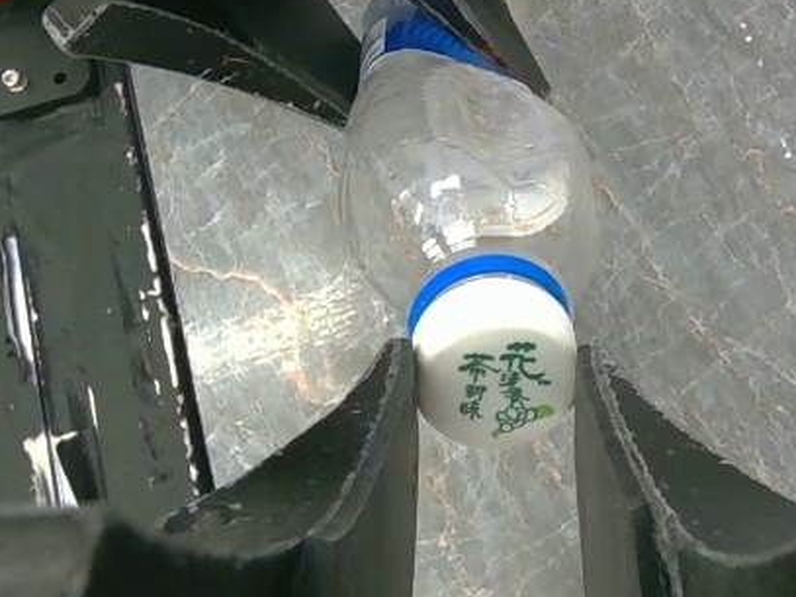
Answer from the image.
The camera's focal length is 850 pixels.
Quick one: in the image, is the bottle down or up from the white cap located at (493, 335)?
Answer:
Up
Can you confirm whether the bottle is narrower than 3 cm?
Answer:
No
